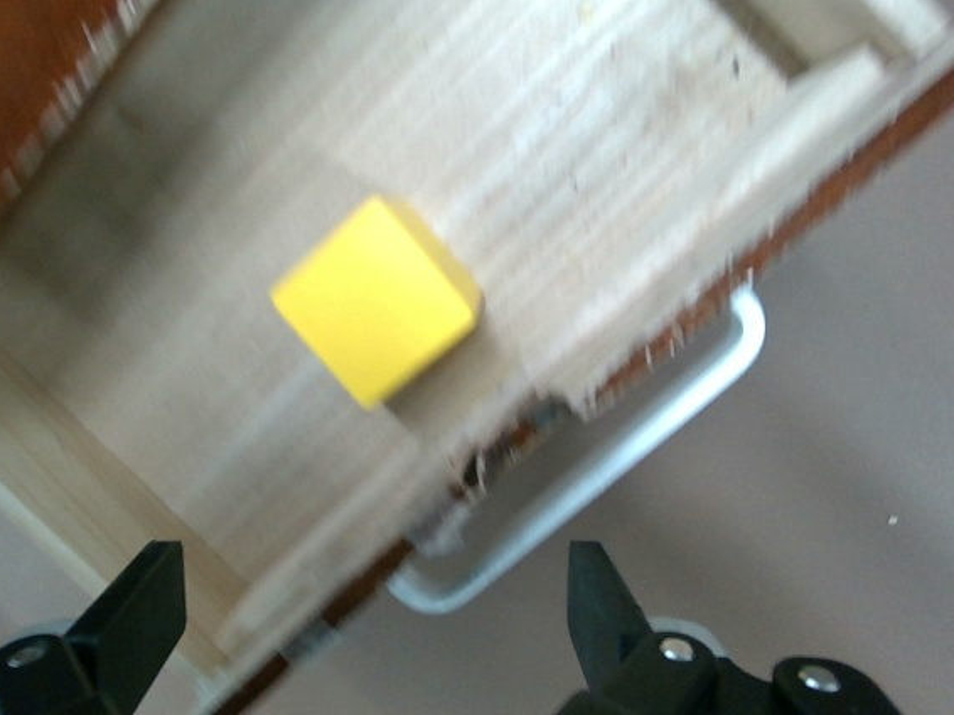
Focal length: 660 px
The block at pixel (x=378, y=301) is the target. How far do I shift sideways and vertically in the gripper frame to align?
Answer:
0.1 in left, then 2.5 in up.
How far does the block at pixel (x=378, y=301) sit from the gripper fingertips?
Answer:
3.1 in.
